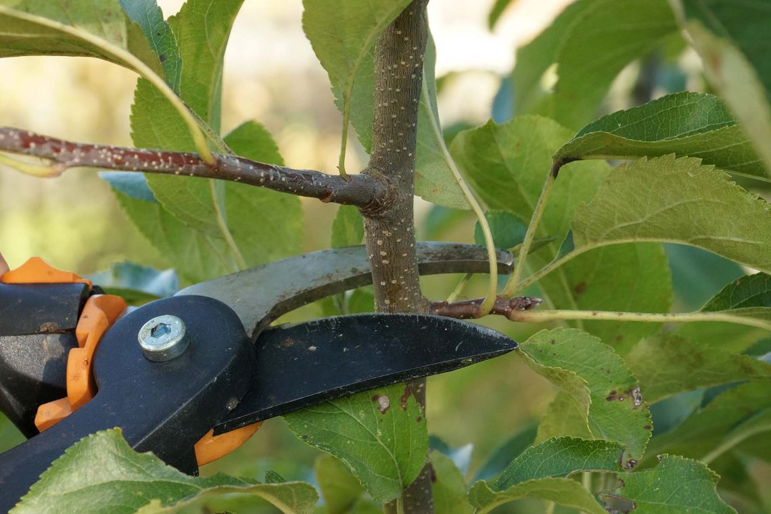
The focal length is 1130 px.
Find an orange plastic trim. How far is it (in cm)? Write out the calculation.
Pixel: (82, 359)
Edges: (42, 430), (109, 294)
Size in pixels = √((109 - 42)² + (430 - 294)²) = 152 px
Real size ≈ 3.0 cm
Distance = focal length · real size / size in pixels = 1130 · 3.0 / 152 = 22.3 cm
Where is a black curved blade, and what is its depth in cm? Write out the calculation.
Pixel: (356, 360)
Edges: (214, 427), (510, 339)
Size in pixels = √((510 - 214)² + (427 - 339)²) = 309 px
Real size ≈ 5.9 cm
Distance = focal length · real size / size in pixels = 1130 · 5.9 / 309 = 21.6 cm
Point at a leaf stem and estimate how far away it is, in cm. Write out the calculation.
Pixel: (474, 207)
Edges: (423, 82), (493, 304)
Size in pixels = √((493 - 423)² + (304 - 82)²) = 233 px
Real size ≈ 4.6 cm
Distance = focal length · real size / size in pixels = 1130 · 4.6 / 233 = 22.3 cm
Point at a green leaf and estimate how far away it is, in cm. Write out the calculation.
Pixel: (518, 192)
Edges: (483, 127), (652, 331)
Size in pixels = √((652 - 483)² + (331 - 127)²) = 265 px
Real size ≈ 6.3 cm
Distance = focal length · real size / size in pixels = 1130 · 6.3 / 265 = 26.9 cm
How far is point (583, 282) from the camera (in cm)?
27.3
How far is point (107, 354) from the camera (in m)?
0.22
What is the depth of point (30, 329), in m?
0.23
